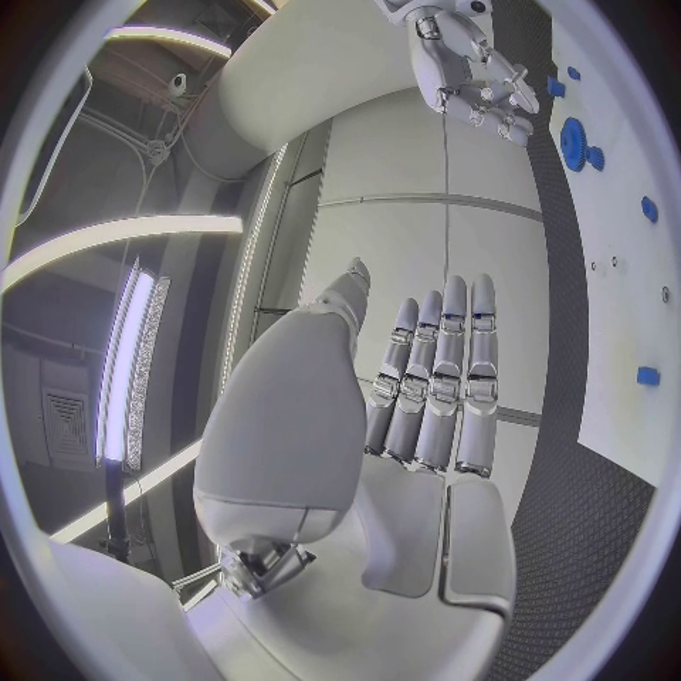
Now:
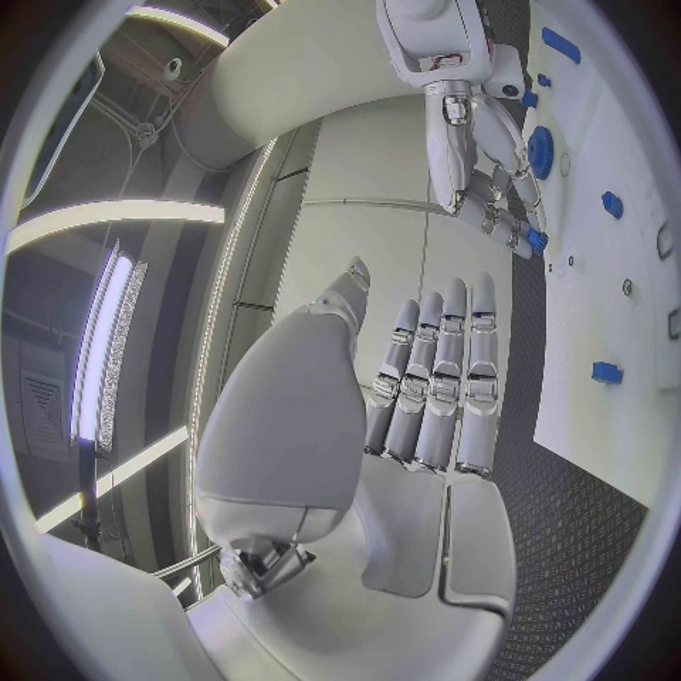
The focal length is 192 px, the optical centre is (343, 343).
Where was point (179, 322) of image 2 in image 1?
[202, 332]
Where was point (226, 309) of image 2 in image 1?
[247, 317]
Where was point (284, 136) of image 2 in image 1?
[294, 141]
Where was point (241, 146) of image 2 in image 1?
[253, 154]
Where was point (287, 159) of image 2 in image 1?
[299, 163]
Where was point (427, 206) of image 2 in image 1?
[447, 198]
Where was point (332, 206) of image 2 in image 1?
[349, 206]
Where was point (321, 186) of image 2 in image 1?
[336, 187]
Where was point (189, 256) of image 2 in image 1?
[208, 267]
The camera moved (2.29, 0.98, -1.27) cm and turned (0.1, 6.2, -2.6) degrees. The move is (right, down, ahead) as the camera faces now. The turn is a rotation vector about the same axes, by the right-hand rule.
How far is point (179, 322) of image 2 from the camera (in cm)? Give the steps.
Match in image 1: (202, 332)
Lens distortion: too large to triangulate
Depth by eye ≈ 141.6 cm
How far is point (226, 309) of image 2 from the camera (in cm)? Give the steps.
Match in image 1: (247, 317)
Lens distortion: too large to triangulate
Depth by eye ≈ 149.8 cm
